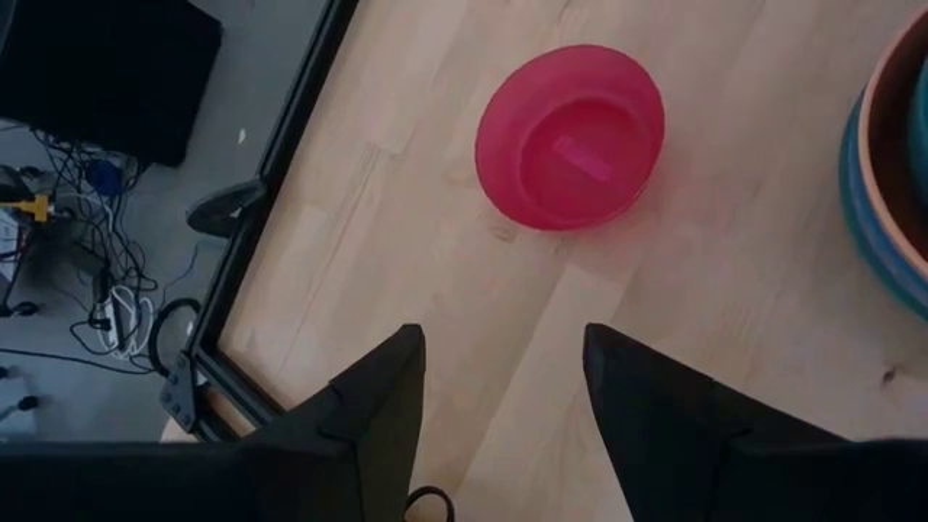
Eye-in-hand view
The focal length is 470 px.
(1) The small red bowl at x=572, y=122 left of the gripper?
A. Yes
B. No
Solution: B. No
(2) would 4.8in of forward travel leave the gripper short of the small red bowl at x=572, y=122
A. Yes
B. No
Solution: A. Yes
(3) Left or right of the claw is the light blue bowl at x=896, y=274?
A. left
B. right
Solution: B. right
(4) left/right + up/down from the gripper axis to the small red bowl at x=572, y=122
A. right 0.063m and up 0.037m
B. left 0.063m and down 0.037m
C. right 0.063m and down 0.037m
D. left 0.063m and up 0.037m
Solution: A. right 0.063m and up 0.037m
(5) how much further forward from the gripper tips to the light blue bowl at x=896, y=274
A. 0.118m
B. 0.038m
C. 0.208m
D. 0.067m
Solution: D. 0.067m
